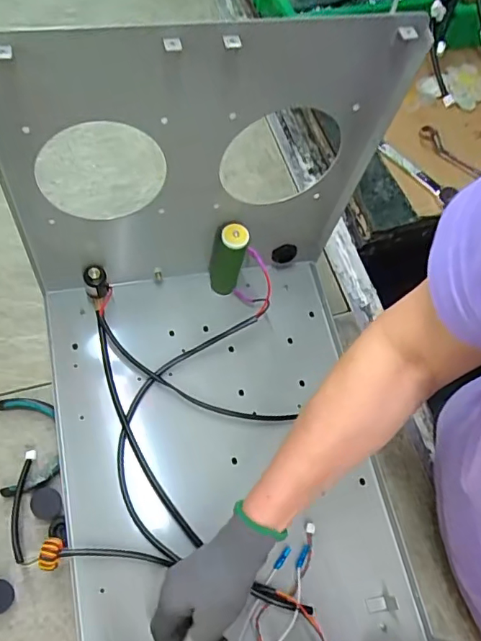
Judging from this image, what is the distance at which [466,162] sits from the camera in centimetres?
75.3

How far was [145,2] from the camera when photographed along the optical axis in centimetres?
88.2

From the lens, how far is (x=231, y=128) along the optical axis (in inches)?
17.33

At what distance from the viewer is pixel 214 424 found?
530 millimetres

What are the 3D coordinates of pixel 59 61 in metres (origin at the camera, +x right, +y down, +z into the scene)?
(-0.122, -0.170, 0.353)

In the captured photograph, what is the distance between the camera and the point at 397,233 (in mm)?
687

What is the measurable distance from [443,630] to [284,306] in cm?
38.2

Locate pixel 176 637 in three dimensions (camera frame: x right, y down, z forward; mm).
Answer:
(-54, 273, 398)

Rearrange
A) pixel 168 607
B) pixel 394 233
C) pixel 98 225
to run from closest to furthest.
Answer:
pixel 168 607
pixel 98 225
pixel 394 233

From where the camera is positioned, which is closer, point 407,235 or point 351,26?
point 351,26

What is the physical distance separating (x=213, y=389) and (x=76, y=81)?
31.7 cm

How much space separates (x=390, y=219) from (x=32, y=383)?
48.6cm

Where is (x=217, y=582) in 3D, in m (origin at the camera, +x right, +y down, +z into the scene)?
(-0.018, 0.214, 0.386)

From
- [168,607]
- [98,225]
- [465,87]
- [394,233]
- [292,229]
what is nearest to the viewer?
[168,607]

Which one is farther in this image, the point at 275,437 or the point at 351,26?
the point at 275,437

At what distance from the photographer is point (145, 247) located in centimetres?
55.3

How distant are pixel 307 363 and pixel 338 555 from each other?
21.0 cm

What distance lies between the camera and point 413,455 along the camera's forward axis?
573mm

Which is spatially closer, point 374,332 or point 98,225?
point 374,332

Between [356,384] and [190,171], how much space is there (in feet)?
0.787

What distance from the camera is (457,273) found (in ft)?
1.067

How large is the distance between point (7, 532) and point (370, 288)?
50.5cm

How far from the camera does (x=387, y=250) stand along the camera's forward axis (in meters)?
0.703
